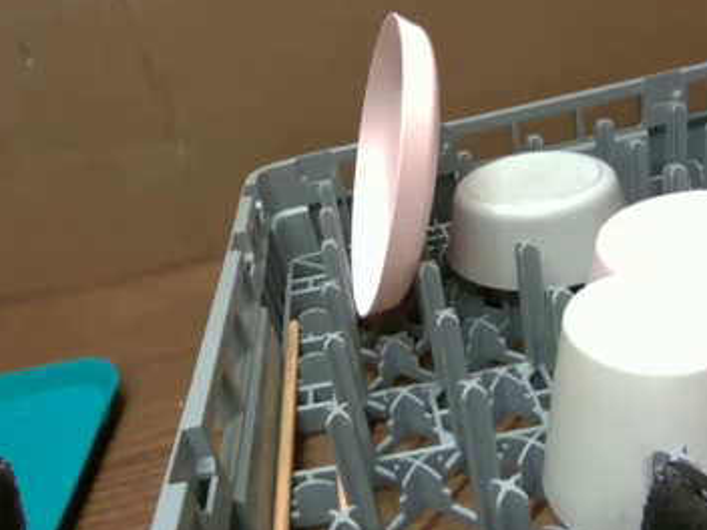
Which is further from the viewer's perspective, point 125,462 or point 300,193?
point 300,193

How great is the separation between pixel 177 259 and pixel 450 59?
32.8 centimetres

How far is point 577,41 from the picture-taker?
0.57m

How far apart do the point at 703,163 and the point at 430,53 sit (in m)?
0.30

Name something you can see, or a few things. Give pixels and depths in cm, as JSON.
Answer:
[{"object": "cup", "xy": [647, 408], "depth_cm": 21.0}]

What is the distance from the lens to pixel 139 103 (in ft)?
1.90

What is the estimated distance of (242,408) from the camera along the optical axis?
1.018 ft

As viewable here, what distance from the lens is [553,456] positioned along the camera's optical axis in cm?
25.4

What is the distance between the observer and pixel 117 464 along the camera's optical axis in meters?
0.40

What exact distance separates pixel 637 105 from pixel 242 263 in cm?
35.5

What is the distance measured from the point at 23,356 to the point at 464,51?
0.47m

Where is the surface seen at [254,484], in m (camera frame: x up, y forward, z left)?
(-0.098, 0.291, 0.045)

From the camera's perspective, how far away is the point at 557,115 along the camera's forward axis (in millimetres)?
526

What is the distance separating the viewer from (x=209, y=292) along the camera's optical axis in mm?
586

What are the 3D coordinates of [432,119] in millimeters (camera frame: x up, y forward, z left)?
(72, 323, -39)

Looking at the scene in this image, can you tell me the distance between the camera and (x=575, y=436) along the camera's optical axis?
0.775ft

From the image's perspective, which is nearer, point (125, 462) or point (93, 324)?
point (125, 462)
